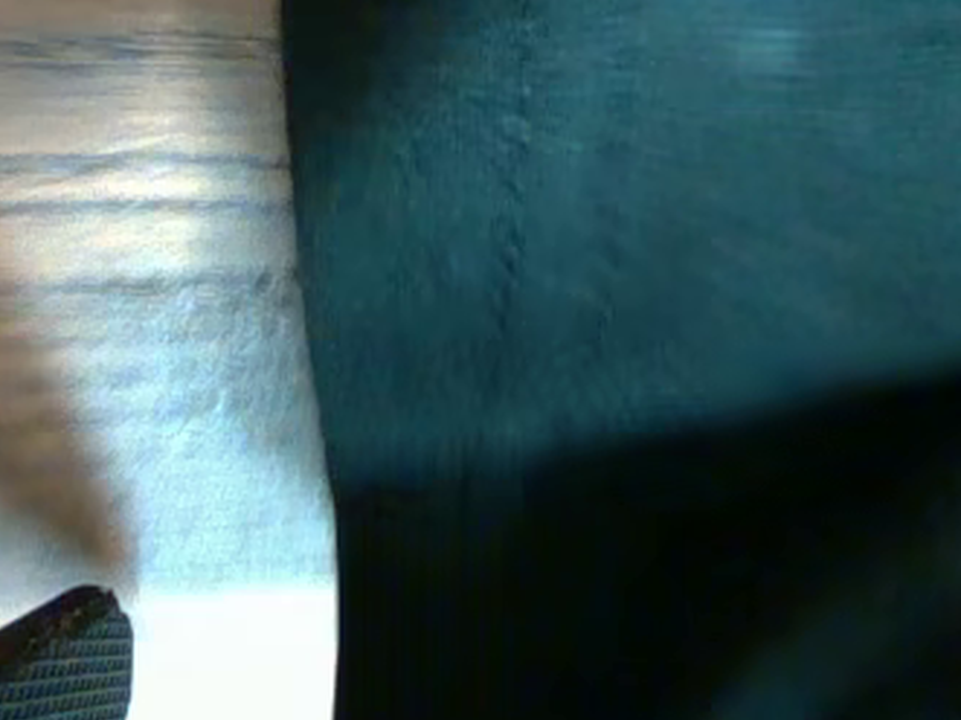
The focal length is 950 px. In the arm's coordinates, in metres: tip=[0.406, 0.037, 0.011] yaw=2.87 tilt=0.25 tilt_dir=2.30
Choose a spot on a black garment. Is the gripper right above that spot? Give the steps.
Black garment: pixel (863, 111)
Where the gripper would land: (495, 535)
Offset right in the picture ≈ 0.034 m
Offset up in the picture ≈ 0.048 m
Picture right, in the arm's axes = (cos(yaw), sin(yaw)) = (cos(2.87), sin(2.87)) = (-0.963, 0.268)
Picture up, in the arm's axes = (-sin(yaw), cos(yaw)) = (-0.268, -0.963)
Move = offset right × picture right + offset up × picture up = 0.034 × (-0.963, 0.268) + 0.048 × (-0.268, -0.963) = (-0.046, -0.037) m
New position = tip + move = (0.406, 0.037) + (-0.046, -0.037) = (0.360, 0.000) m
Length of the move = √((-0.046)² + (-0.037)²) = 0.059 m
Lined up (within 0.02 m)? 0.059 ≥ 0.02, so no
